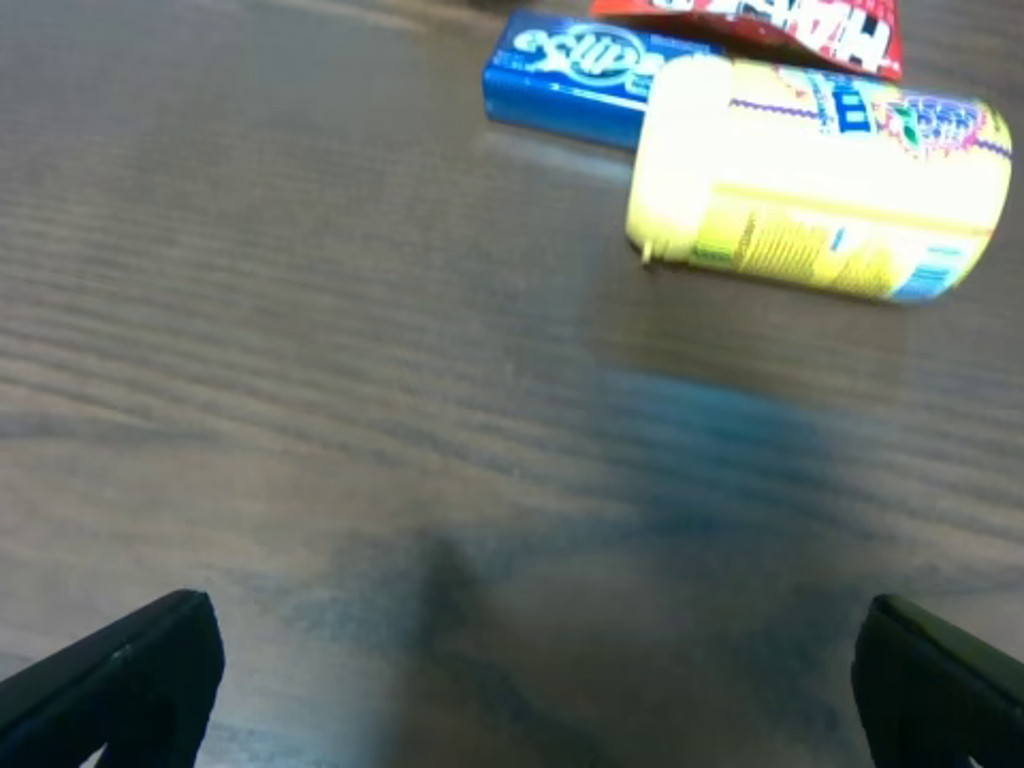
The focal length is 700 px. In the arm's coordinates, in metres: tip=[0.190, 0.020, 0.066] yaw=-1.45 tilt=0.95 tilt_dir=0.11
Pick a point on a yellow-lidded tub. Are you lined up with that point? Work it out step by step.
Yellow-lidded tub: at (822, 178)
Going straight down, the gripper lands at: (522, 684)
Offset right in the picture ~ 0.073 m
Offset up in the picture ~ 0.114 m
Picture right, in the arm's axes = (cos(yaw), sin(yaw)) = (cos(-1.45), sin(-1.45)) = (0.121, -0.993)
Picture up, in the arm's axes = (-sin(yaw), cos(yaw)) = (0.993, 0.121)
Move = offset right * picture right + offset up * picture up = 0.073 * (0.121, -0.993) + 0.114 * (0.993, 0.121) = (0.122, -0.059) m
New position = tip + move = (0.190, 0.020) + (0.122, -0.059) = (0.312, -0.039) m
Length of the move = sqrt(0.122**2 + (-0.059)**2) = 0.136 m
Lined up (within 0.02 m)? 0.136 >= 0.02, so no
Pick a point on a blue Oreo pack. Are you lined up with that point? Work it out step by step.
Blue Oreo pack: at (572, 67)
Going straight down, the gripper lands at: (522, 684)
Offset right in the picture ~ 0.013 m
Offset up in the picture ~ 0.188 m
Picture right, in the arm's axes = (cos(yaw), sin(yaw)) = (cos(-1.45), sin(-1.45)) = (0.121, -0.993)
Picture up, in the arm's axes = (-sin(yaw), cos(yaw)) = (0.993, 0.121)
Move = offset right * picture right + offset up * picture up = 0.013 * (0.121, -0.993) + 0.188 * (0.993, 0.121) = (0.188, 0.010) m
New position = tip + move = (0.190, 0.020) + (0.188, 0.010) = (0.378, 0.030) m
Length of the move = sqrt(0.188**2 + 0.010**2) = 0.188 m
Lined up (within 0.02 m)? 0.188 >= 0.02, so no
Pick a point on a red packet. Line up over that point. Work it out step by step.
Red packet: at (841, 30)
Going straight down, the gripper lands at: (522, 684)
Offset right in the picture ~ 0.110 m
Offset up in the picture ~ 0.214 m
Picture right, in the arm's axes = (cos(yaw), sin(yaw)) = (cos(-1.45), sin(-1.45)) = (0.121, -0.993)
Picture up, in the arm's axes = (-sin(yaw), cos(yaw)) = (0.993, 0.121)
Move = offset right * picture right + offset up * picture up = 0.110 * (0.121, -0.993) + 0.214 * (0.993, 0.121) = (0.226, -0.083) m
New position = tip + move = (0.190, 0.020) + (0.226, -0.083) = (0.416, -0.063) m
Length of the move = sqrt(0.226**2 + (-0.083)**2) = 0.241 m
Lined up already (within 0.02 m)? 0.241 >= 0.02, so no
